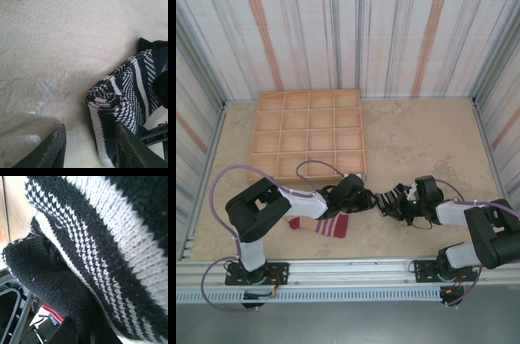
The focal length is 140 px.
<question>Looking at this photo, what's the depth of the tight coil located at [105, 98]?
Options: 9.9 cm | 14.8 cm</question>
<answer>9.9 cm</answer>
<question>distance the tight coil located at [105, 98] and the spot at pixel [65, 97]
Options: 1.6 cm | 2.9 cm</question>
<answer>2.9 cm</answer>
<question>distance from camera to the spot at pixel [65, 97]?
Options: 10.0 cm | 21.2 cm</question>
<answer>10.0 cm</answer>
